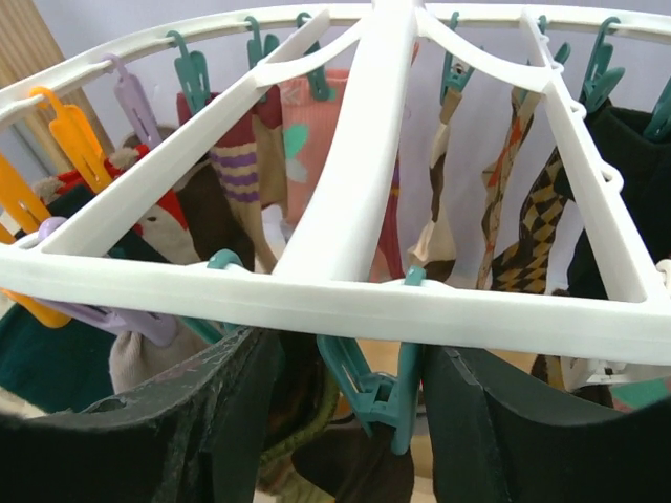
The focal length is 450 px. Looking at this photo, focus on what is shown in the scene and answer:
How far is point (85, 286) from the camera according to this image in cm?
14.1

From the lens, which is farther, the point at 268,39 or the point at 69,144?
the point at 268,39

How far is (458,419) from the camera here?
9.3 cm

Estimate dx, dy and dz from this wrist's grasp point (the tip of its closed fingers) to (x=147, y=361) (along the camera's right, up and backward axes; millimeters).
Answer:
(-95, -31, -73)

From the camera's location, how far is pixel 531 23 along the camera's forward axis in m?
0.308

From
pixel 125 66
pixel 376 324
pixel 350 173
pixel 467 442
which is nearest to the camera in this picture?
pixel 467 442

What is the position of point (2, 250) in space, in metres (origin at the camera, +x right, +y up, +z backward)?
(-0.106, 0.000, -0.149)

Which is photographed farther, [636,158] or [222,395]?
[636,158]

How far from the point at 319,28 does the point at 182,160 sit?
17.6 cm

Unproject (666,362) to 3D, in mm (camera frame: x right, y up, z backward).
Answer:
(82, -27, -106)

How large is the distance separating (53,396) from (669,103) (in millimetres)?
408

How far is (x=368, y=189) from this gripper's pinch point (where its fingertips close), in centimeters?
4.8

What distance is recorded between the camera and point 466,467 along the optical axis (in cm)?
8.7

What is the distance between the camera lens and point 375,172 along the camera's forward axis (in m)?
0.172

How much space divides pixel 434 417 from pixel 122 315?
5.62 inches

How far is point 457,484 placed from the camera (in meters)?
0.094

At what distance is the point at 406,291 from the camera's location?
0.368 feet

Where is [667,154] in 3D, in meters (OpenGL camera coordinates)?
(0.215, 0.063, -0.280)

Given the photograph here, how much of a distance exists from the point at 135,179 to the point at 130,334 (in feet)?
0.233

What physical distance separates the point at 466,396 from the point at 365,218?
3.29 inches

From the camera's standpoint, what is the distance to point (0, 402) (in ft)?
1.902

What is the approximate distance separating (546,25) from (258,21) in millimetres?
226

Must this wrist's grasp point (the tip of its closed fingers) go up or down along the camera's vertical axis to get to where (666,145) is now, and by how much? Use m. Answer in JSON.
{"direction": "up", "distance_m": 0.092}

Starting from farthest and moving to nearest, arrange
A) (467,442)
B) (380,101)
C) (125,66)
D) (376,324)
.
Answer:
(125,66) > (380,101) > (376,324) > (467,442)

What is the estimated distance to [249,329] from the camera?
122 millimetres

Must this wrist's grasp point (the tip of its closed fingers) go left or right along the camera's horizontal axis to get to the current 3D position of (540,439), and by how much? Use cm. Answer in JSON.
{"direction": "right", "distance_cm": 2.0}
